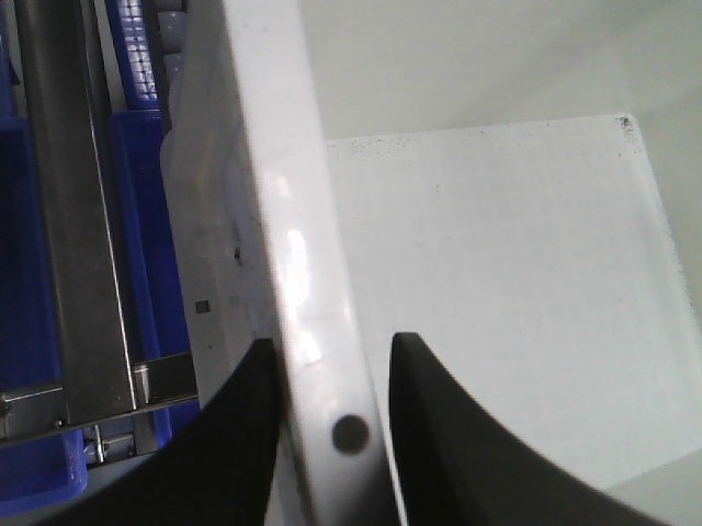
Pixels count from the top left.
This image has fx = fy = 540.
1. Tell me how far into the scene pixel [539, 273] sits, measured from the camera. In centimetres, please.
Roughly 36.8 cm
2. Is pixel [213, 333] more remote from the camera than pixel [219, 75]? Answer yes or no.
Yes
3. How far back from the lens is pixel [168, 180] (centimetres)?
Roughly 25.5 cm
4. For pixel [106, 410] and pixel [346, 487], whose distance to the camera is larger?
Pixel [106, 410]
